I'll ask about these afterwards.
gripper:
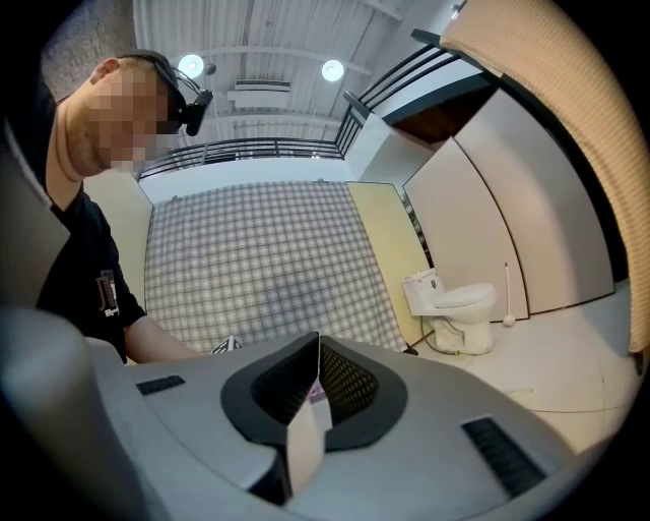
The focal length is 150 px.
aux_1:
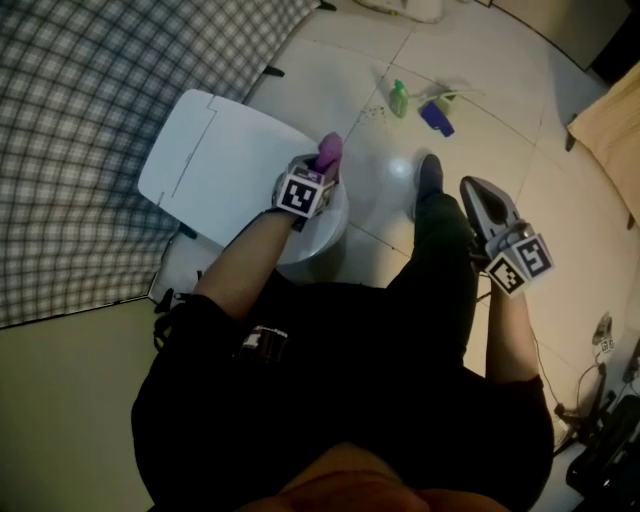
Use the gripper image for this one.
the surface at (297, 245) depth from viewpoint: 116.7 cm
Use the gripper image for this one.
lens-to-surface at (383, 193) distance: 169.4 cm
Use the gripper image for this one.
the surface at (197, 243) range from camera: 96.6 cm
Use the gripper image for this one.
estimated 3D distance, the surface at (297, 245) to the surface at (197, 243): 78.0 cm
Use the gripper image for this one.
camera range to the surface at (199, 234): 98.8 cm
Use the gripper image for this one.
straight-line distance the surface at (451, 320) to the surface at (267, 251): 146.2 cm
